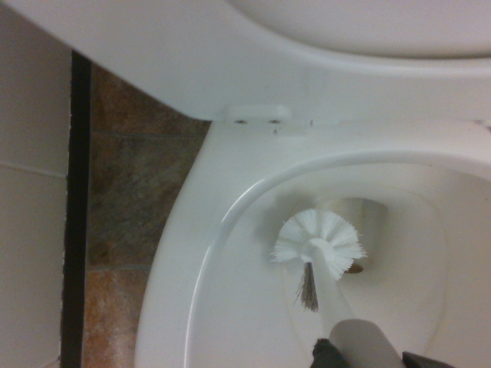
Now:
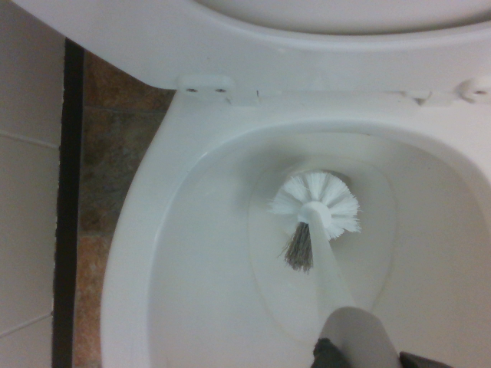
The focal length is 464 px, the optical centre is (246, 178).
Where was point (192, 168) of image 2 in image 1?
[233, 207]
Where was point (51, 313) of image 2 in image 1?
[58, 358]
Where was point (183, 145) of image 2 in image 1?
[223, 182]
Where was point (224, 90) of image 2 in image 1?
[278, 121]
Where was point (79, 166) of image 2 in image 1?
[86, 196]
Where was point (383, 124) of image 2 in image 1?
[452, 155]
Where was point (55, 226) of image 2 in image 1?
[62, 262]
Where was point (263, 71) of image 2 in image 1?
[328, 100]
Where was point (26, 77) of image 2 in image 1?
[32, 103]
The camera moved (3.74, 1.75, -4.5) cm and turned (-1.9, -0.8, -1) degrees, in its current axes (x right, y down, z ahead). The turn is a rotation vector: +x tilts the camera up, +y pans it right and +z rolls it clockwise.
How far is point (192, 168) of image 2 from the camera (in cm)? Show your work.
Same point in image 1: (233, 207)
Lens distortion: small
Corrected for the turn = (233, 207) rotated by (1.9, 0.8, 1) degrees = (239, 191)
Shift in x = 239 - 192 = 47 px
Pixels from centre = 239 - 246 = -7 px
Depth = (focal length × move right - pixels from centre × move ahead) / shift = (464 × 3.74 - (-7) × (-4.5)) / 47 = (1735.36 - 31.5) / 47 = 1703.86 / 47 = 36.3 cm
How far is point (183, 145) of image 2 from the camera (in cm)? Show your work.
Same point in image 1: (223, 182)
Lens distortion: small
Corrected for the turn = (223, 182) rotated by (1.9, 0.8, 1) degrees = (230, 166)
Shift in x = 230 - 183 = 47 px
Pixels from centre = 230 - 246 = -16 px
Depth = (focal length × move right - pixels from centre × move ahead) / shift = (464 × 3.74 - (-16) × (-4.5)) / 47 = (1735.36 - 72) / 47 = 1663.36 / 47 = 35.4 cm
